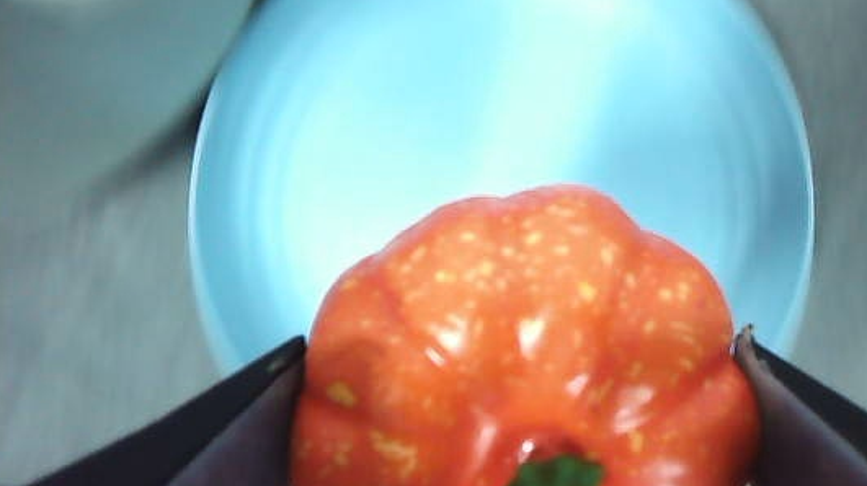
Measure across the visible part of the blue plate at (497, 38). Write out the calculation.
Actual size ≈ 19.5 cm
Edge pixels: (201, 131), (798, 112)
Size in the image = √((798 - 201)² + (131 - 112)²) = 597 px
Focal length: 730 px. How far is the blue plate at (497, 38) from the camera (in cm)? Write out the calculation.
Distance = focal length · actual size / size in the image = 730 · 19.5 / 597 = 23.8 cm
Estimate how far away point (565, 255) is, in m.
0.107
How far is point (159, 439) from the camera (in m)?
0.091
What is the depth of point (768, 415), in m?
0.112
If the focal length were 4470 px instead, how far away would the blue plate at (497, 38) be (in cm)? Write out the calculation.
Distance = focal length · actual size / size in the image = 4470 · 19.5 / 597 = 146.0 cm
